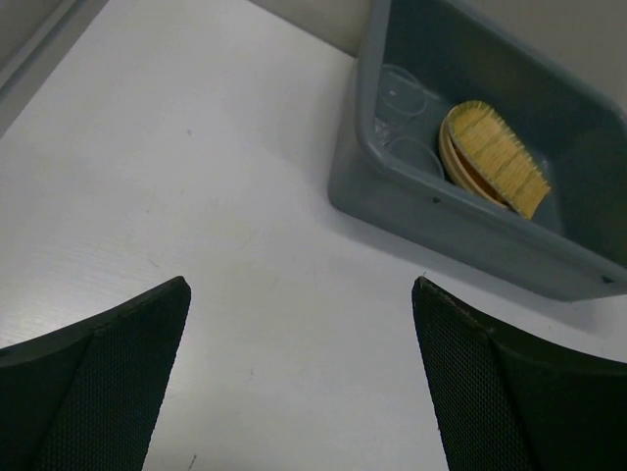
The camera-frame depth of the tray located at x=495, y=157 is 0.648 m.
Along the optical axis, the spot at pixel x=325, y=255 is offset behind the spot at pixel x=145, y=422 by 0.355 m.
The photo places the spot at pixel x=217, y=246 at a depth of 0.413 m.
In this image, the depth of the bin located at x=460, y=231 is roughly 0.457 m.
